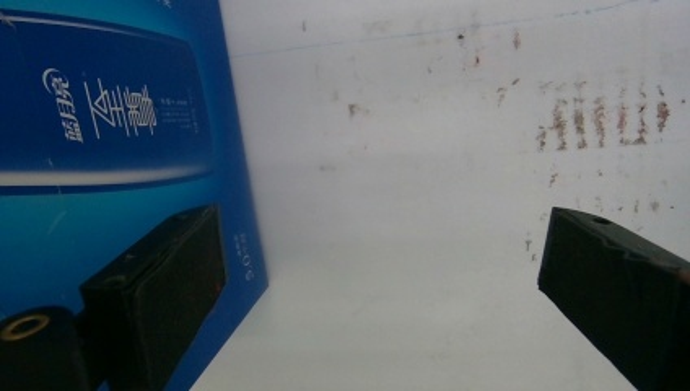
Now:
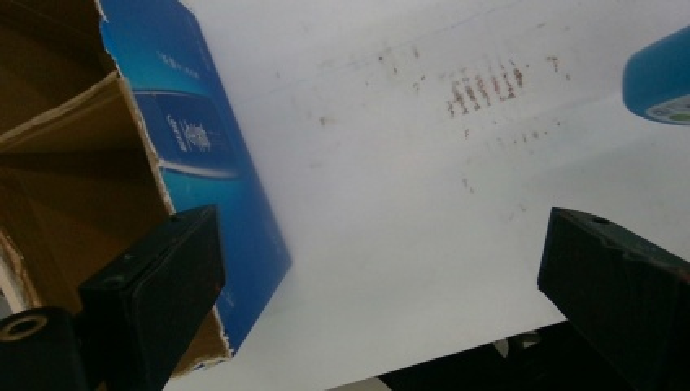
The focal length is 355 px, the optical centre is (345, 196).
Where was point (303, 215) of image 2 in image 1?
[296, 229]
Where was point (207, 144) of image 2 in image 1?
[149, 122]
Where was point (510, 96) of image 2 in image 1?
[637, 141]
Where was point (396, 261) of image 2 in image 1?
[402, 318]
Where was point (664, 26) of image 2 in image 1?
out of view
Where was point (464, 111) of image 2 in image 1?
[561, 146]
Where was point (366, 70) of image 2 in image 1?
[434, 51]
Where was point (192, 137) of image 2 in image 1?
[113, 112]
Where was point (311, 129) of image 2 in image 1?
[333, 117]
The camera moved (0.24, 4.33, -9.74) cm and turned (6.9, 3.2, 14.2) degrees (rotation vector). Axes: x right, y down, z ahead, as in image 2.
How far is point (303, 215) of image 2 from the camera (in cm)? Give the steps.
Same point in image 1: (296, 229)
Lens distortion: small
With the camera's turn undone = (296, 229) rotated by (-6.9, -3.2, -14.2) degrees = (290, 287)
Disparity in y = 287 - 215 = 72 px
Pixels from centre = 287 - 196 = 91 px
Depth = (focal length · move down - pixels from centre · move ahead) / disparity = (355 · 4.33 - 91 · (-9.74)) / 72 = (1537.15 - (-886.34)) / 72 = 2423.49 / 72 = 33.7 cm
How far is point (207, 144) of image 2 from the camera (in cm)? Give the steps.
Same point in image 1: (149, 122)
Lens distortion: small
With the camera's turn undone = (149, 122) rotated by (-6.9, -3.2, -14.2) degrees = (117, 217)
Disparity in x = 117 - 207 = -90 px
Pixels from centre = 117 - 345 = -228 px
Depth = (focal length · move right - pixels from centre · move ahead) / disparity = (355 · 0.24 - (-228) · (-9.74)) / (-90) = (85.2 - 2220.72) / (-90) = -2135.52 / (-90) = 23.7 cm
